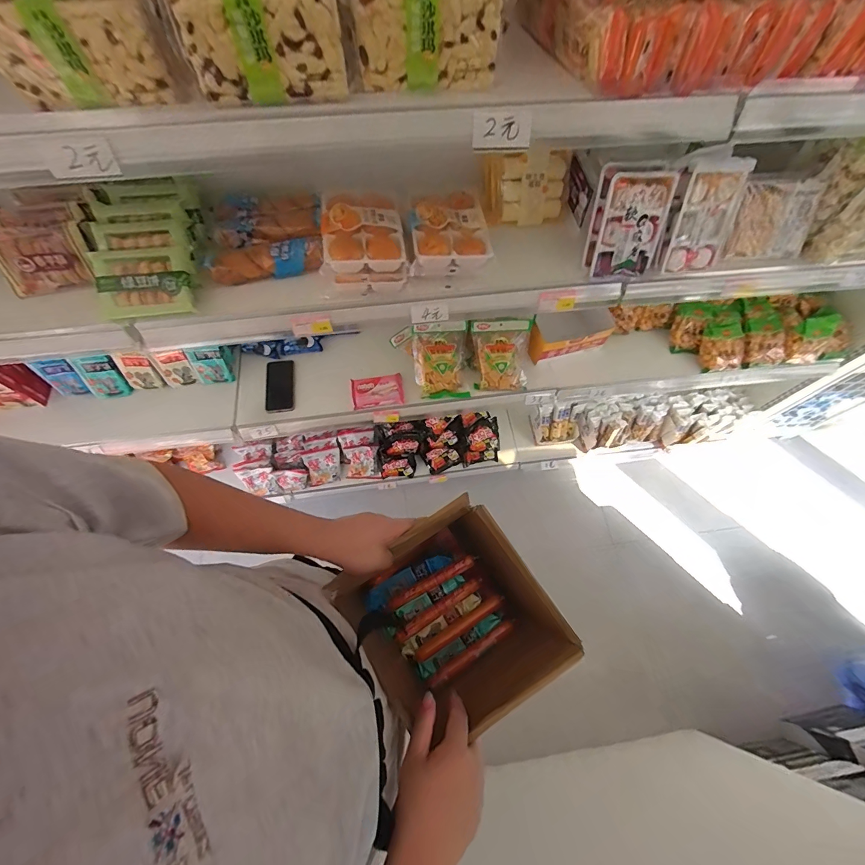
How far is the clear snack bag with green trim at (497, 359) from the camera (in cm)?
105.7
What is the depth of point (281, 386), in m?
1.058
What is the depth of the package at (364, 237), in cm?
68.6
